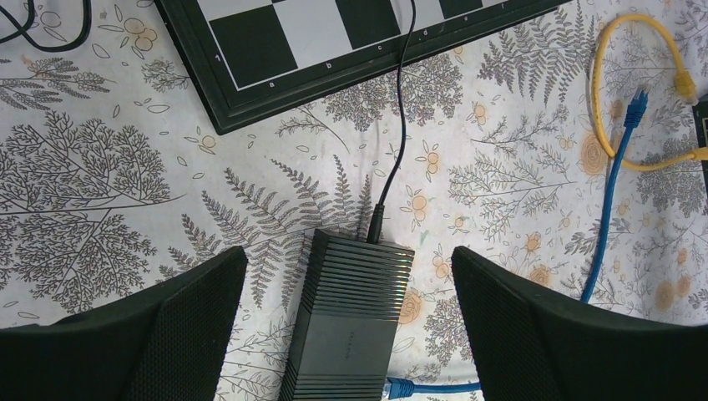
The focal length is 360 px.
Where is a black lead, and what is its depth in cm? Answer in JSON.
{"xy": [403, 125], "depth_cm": 23.3}
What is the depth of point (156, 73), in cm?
20.3
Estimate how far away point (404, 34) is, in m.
0.22
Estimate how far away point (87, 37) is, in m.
0.19
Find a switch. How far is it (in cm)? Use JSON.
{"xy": [351, 327], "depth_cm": 23.3}
